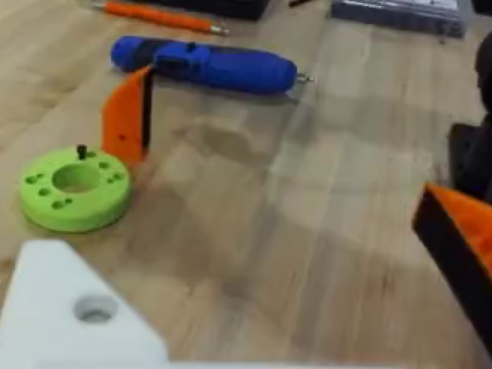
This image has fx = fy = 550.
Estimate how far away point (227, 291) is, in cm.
37.9
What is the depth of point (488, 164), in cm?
44.4
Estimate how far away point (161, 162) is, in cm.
49.6
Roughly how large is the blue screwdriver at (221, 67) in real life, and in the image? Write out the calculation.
Actual span ≈ 23.2 cm
Edge pixels: (111, 53), (307, 78)
Span in pixels = √((307 - 111)² + (78 - 53)²) = 198 px
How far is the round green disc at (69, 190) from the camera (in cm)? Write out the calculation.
Actual span ≈ 8.5 cm
Edge pixels: (20, 190), (129, 190)
Span in pixels = 129 - 20 = 109 px
Depth = focal length · actual span / span in pixels = 550 · 8.5 / 109 = 42.9 cm
